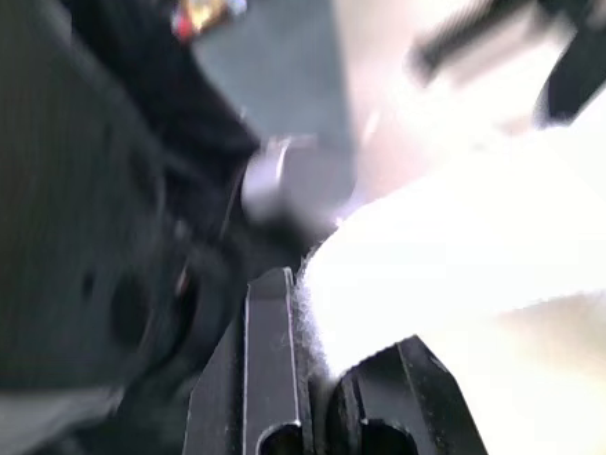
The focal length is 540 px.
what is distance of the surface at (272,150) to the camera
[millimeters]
447 millimetres

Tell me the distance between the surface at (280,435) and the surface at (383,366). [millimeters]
15 millimetres

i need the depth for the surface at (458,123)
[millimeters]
239 millimetres

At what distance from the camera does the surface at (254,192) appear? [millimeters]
426 millimetres

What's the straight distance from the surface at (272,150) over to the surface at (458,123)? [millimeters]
229 millimetres

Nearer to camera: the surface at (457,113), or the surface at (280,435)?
the surface at (280,435)

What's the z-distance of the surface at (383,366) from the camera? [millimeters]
67 millimetres

